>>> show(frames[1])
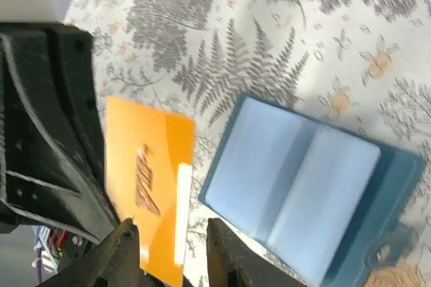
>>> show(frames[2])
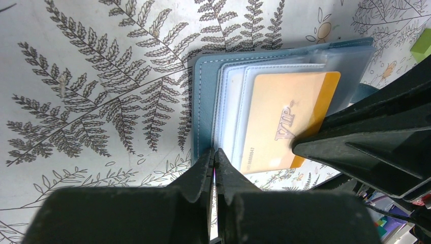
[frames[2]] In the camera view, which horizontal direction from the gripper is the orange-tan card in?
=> right
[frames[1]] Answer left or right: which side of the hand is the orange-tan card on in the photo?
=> left
